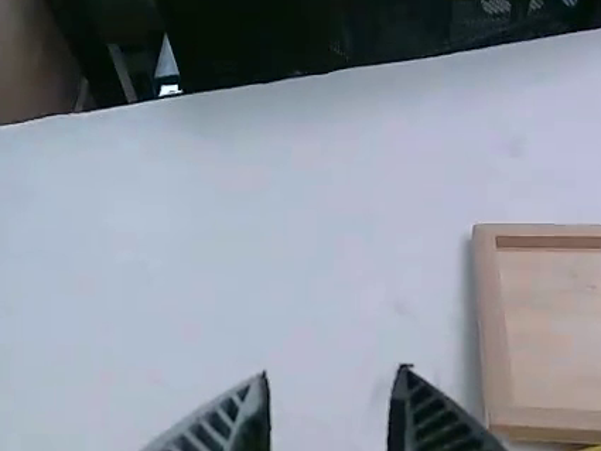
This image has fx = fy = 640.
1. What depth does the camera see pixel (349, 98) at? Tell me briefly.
0.437 meters, roughly.
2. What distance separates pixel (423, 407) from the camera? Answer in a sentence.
It's 0.115 meters away.
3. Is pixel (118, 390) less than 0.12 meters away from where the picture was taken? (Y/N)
N
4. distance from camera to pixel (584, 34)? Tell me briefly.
About 0.467 meters from the camera.
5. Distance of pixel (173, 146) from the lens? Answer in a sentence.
The camera is 0.414 meters from pixel (173, 146).
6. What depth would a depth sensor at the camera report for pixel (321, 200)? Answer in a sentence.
It's 0.358 meters away.
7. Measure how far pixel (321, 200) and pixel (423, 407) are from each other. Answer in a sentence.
The distance is about 0.248 meters.
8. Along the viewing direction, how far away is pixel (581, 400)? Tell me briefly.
Somewhere near 0.246 meters.
